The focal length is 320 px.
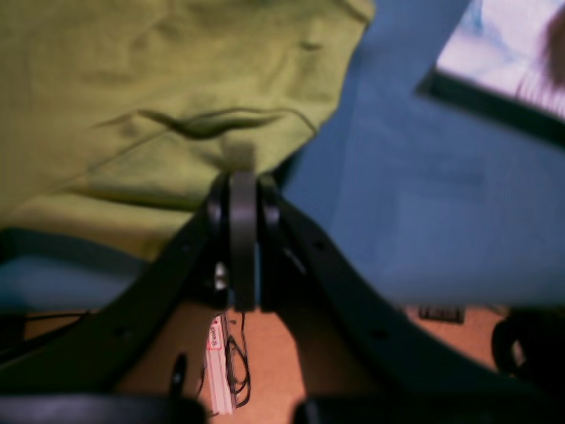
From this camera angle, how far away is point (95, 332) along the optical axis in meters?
0.054

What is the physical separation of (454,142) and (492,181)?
0.024m

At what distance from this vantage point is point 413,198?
0.161 meters

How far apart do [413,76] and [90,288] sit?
20.7 cm

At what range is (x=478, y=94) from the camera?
0.517 ft

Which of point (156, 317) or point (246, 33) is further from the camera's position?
point (246, 33)

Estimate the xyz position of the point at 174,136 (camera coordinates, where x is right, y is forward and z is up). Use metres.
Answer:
(-0.050, 0.144, 0.035)

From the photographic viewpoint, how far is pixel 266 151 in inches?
5.25

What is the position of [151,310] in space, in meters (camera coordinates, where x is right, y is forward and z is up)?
(-0.025, 0.060, -0.019)

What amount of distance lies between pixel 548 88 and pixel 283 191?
125 mm

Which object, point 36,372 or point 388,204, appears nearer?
point 36,372

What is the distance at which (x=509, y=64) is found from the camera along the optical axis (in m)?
0.154

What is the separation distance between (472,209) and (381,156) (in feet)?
0.155

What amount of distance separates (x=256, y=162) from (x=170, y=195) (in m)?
0.041

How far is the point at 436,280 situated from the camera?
0.159m

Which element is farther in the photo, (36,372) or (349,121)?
(349,121)

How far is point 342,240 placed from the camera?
0.543 ft

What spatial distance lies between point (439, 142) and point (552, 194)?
0.170 ft

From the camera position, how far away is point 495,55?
0.508 feet

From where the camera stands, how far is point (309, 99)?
0.462 ft

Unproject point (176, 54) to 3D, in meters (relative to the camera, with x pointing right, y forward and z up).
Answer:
(-0.053, 0.157, 0.079)
